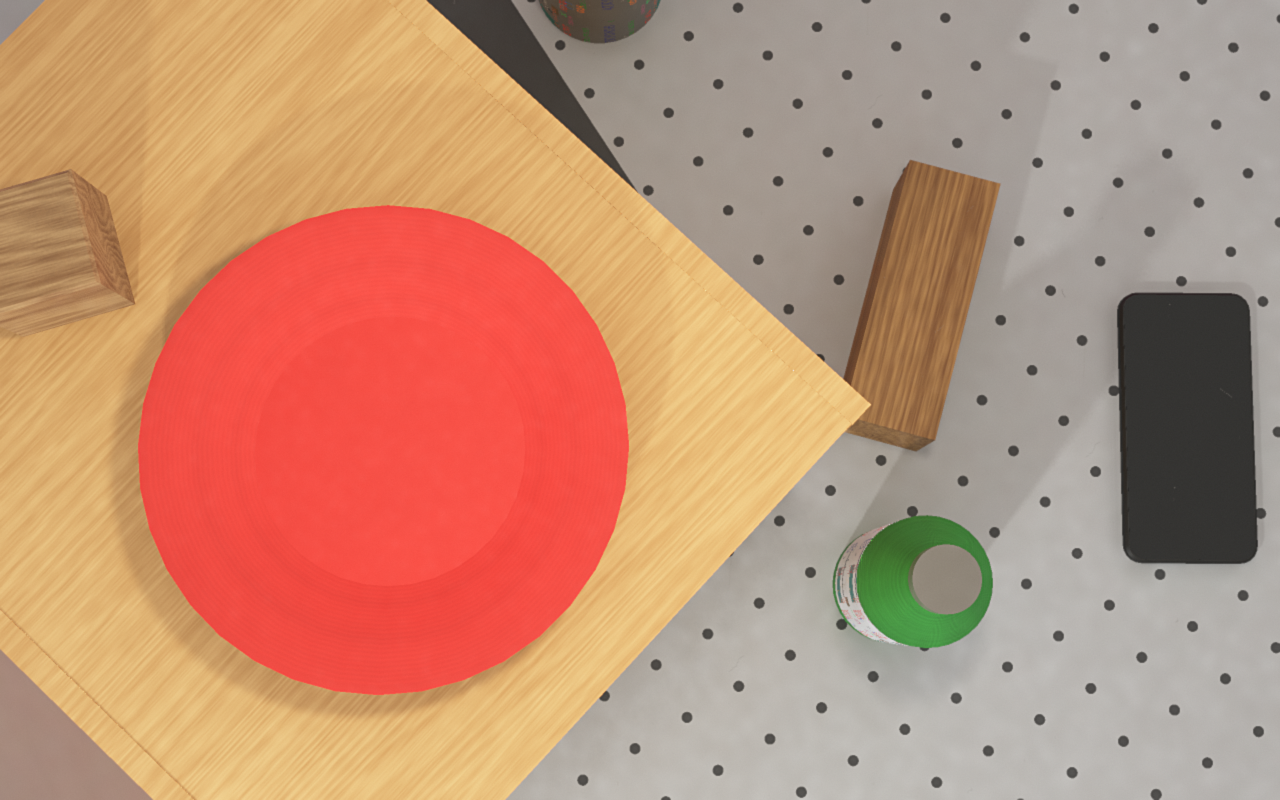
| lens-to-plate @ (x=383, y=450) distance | 60.6 cm |
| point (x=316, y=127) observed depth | 62.4 cm |
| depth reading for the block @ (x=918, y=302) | 87.9 cm |
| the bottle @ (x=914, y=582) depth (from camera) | 74.5 cm |
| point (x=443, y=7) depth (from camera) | 96.5 cm |
